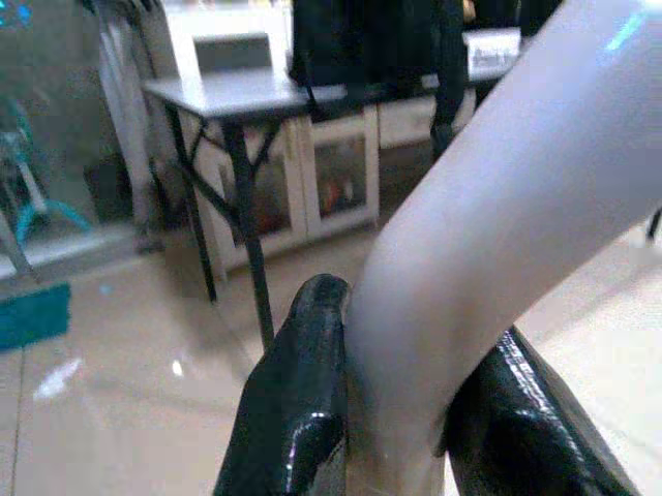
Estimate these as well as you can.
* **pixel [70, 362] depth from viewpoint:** 103.6 cm
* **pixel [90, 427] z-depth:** 88.2 cm
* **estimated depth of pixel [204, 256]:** 130.6 cm
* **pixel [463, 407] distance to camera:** 6.2 cm
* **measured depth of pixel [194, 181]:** 98.5 cm
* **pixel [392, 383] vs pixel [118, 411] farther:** pixel [118, 411]
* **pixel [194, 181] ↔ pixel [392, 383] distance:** 99.3 cm
